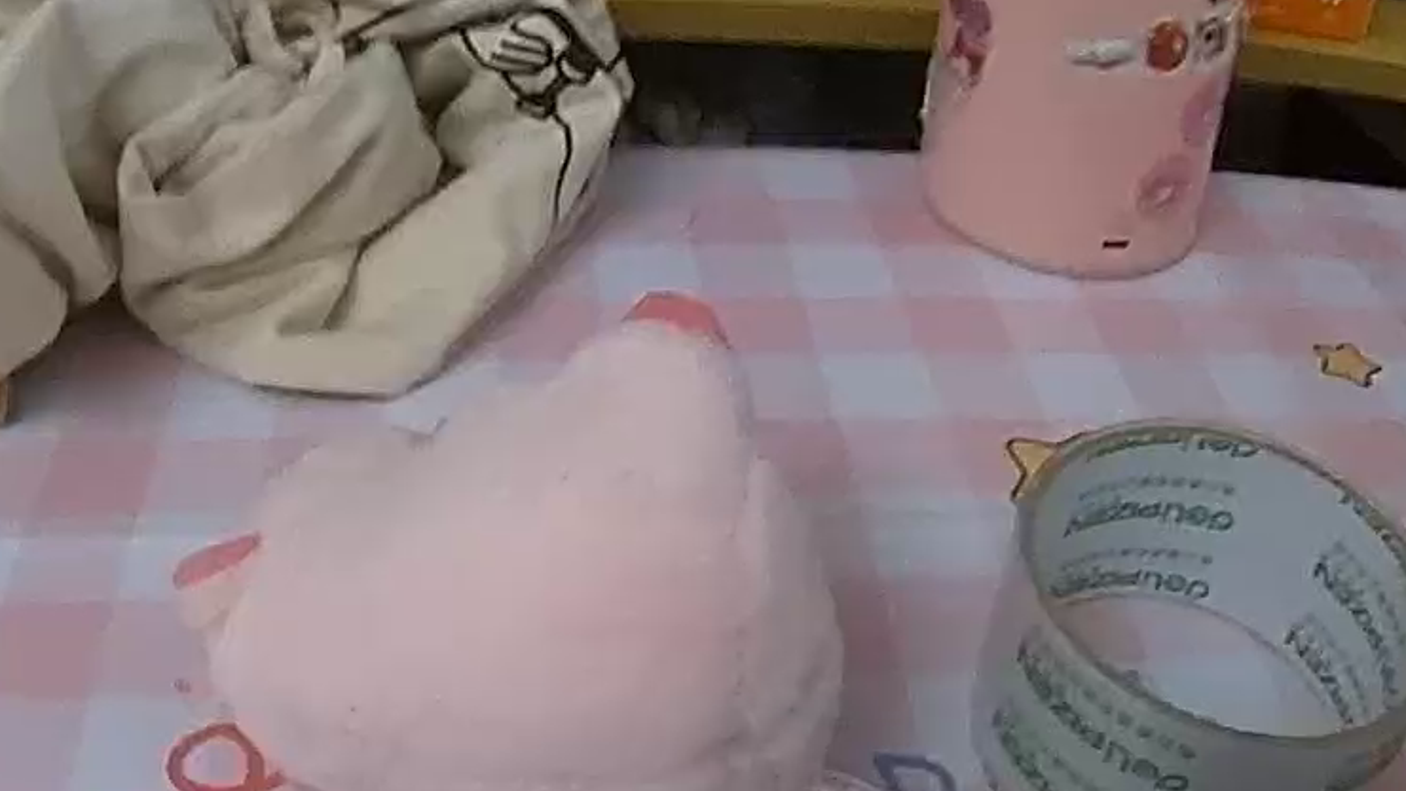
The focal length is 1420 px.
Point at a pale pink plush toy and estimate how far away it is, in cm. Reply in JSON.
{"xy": [545, 632], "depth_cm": 19.5}
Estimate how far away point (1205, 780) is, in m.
0.21
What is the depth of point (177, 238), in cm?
32.0
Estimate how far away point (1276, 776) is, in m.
0.20
